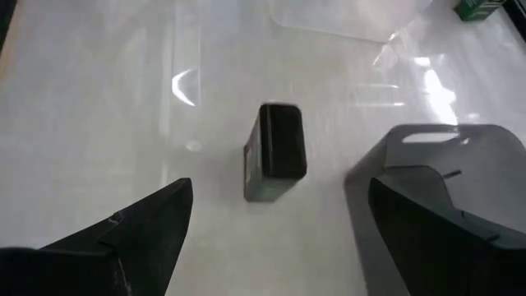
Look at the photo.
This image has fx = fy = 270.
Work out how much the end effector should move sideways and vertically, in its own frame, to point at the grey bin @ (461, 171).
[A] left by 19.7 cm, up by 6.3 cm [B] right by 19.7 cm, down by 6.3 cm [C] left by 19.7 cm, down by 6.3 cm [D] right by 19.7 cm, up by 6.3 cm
[B] right by 19.7 cm, down by 6.3 cm
